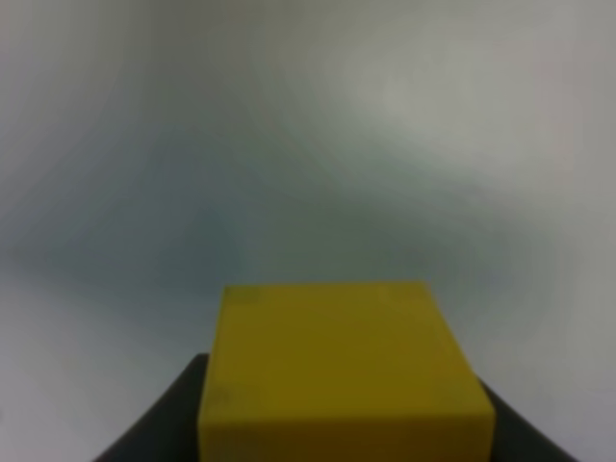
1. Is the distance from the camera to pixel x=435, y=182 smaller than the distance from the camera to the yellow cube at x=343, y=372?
no
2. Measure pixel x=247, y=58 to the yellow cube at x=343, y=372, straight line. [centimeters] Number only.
10.2
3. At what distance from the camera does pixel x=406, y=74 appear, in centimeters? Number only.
16.5
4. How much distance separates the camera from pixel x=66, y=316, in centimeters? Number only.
18.8
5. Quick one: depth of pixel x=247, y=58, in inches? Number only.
6.4
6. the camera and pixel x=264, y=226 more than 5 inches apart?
yes
